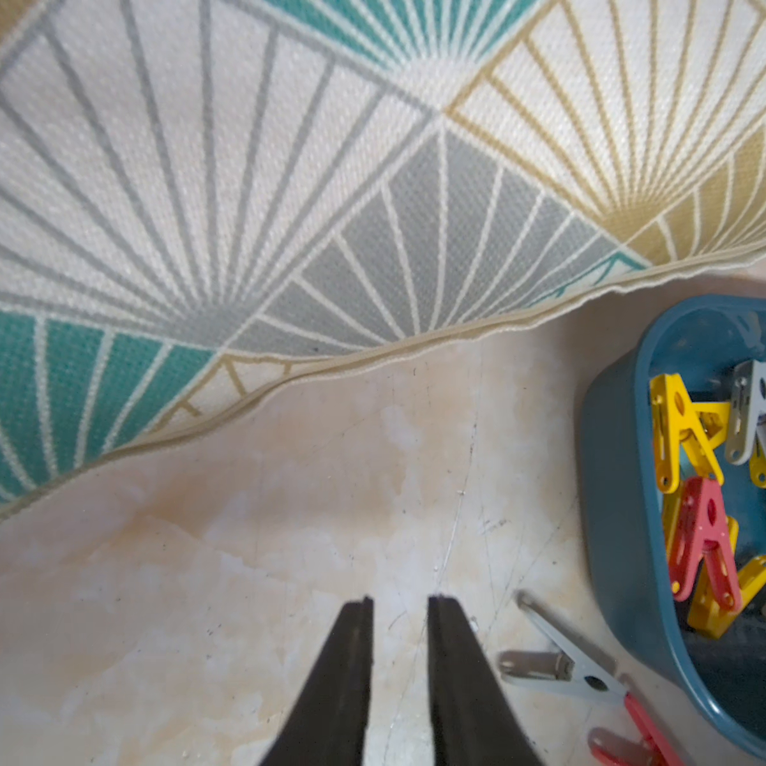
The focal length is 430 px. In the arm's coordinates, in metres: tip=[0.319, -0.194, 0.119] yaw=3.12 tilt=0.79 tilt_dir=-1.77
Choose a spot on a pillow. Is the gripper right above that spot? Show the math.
Pillow: pixel (242, 198)
Spot straight below the gripper: (355, 571)
Gap right in the image ≈ -0.037 m
Gap up in the image ≈ 0.084 m
Image right, in the arm's axes = (cos(yaw), sin(yaw)) = (cos(3.12), sin(3.12)) = (-1.000, 0.022)
Image up, in the arm's axes = (-sin(yaw), cos(yaw)) = (-0.022, -1.000)
Move = gap right · image right + gap up · image up = -0.037 · (-1.000, 0.022) + 0.084 · (-0.022, -1.000) = (0.035, -0.085) m
Goal = tip + move = (0.319, -0.194) + (0.035, -0.085) = (0.354, -0.279) m
Distance to move = √(0.035² + (-0.085)²) = 0.092 m
Lined up (within 0.02 m)? 0.092 ≥ 0.02, so no
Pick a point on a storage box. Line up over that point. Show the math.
Storage box: pixel (620, 542)
Spot straight below the gripper: (355, 571)
Gap right in the image ≈ 0.107 m
Gap up in the image ≈ 0.011 m
Image right, in the arm's axes = (cos(yaw), sin(yaw)) = (cos(3.12), sin(3.12)) = (-1.000, 0.022)
Image up, in the arm's axes = (-sin(yaw), cos(yaw)) = (-0.022, -1.000)
Move = gap right · image right + gap up · image up = 0.107 · (-1.000, 0.022) + 0.011 · (-0.022, -1.000) = (-0.107, -0.009) m
Goal = tip + move = (0.319, -0.194) + (-0.107, -0.009) = (0.212, -0.203) m
Distance to move = √((-0.107)² + (-0.009)²) = 0.107 m
Lined up to begin with (within 0.02 m)? 0.107 ≥ 0.02, so no
